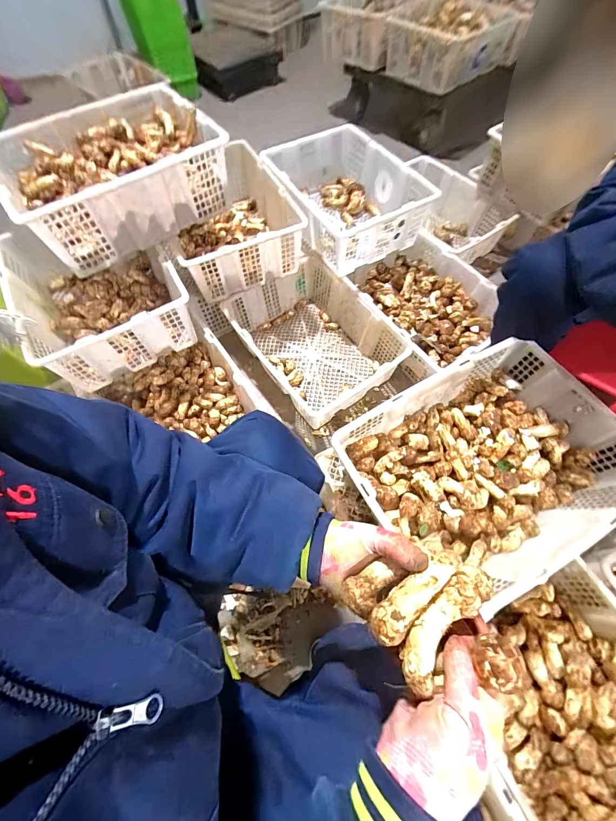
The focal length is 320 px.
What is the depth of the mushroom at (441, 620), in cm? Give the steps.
Edge pixels: (478, 568), (409, 689)
True size ≈ 11.1 cm
Size in the image = √((478 − 409)² + (689 − 568)²) = 139 px
Depth = focal length × true size ÷ size in the image = 320 × 11.1 ÷ 139 = 25.6 cm
